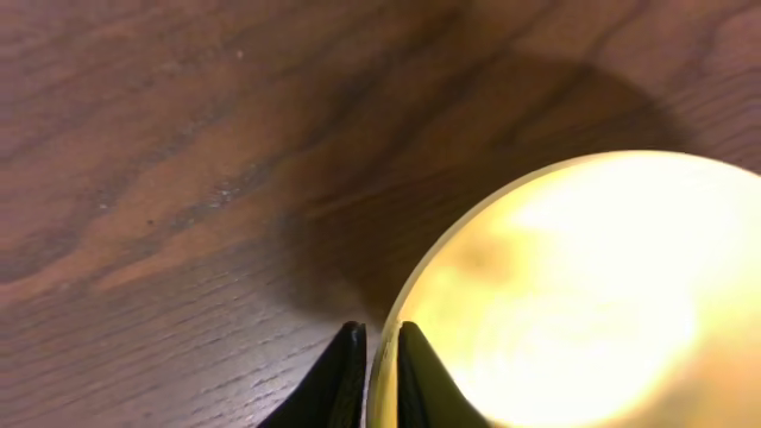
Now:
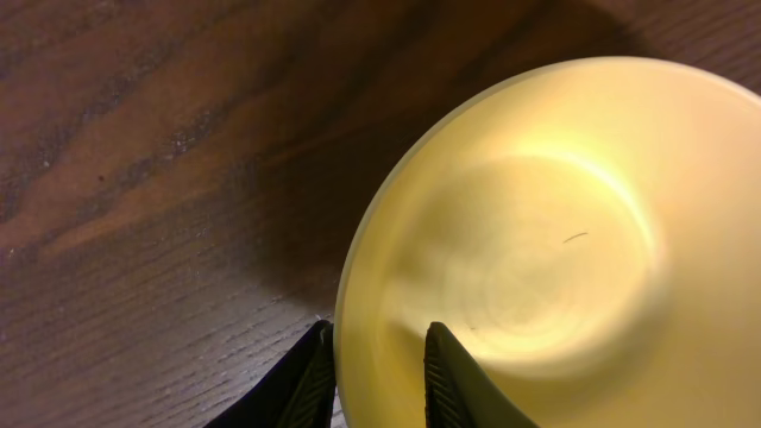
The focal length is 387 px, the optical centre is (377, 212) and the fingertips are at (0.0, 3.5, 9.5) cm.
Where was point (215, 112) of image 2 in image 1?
[261, 165]
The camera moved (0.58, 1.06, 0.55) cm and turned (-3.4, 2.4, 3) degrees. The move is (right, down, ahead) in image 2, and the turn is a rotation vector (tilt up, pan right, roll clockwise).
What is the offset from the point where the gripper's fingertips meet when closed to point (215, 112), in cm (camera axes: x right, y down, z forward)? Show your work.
Same point in image 1: (261, 165)
Lens distortion: small
Corrected for the turn = (261, 165) rotated by (3.4, -2.4, -3) degrees = (239, 147)
Parallax in y = 147 − 112 = 35 px
Pixels from centre = 147 − 212 = -65 px
Depth = (focal length × move down − pixels from centre × move ahead) ÷ parallax = (387 × 1.06 − (-65) × 0.55) ÷ 35 = (410.22 − (-35.75)) ÷ 35 = 445.97 ÷ 35 = 12.7 cm
Right of the camera = (x − centre x) × depth ÷ focal length = (215 − 377) × 12.7 ÷ 387 = -5.3 cm
Down from the camera = (y − centre y) × depth ÷ focal length = (112 − 212) × 12.7 ÷ 387 = -3.3 cm
From the fingertips = (right, down, depth) − fingertips = (-5.3, -3.3, 12.7) − (0.0, 3.5, 9.5) = (-5.3, -6.8, 3.2) cm
Is that point where the fingertips would close? no
